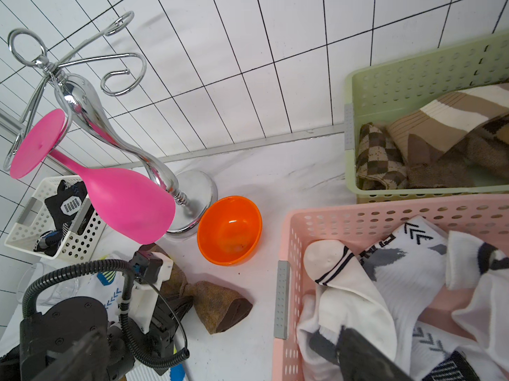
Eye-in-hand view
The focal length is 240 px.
### Is it an upward or downward move in the gripper's image to point at the green basket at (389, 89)?
A: up
B: down
A

### How should I move, left or right, to get my gripper in line with the green basket?
A: left
B: right
B

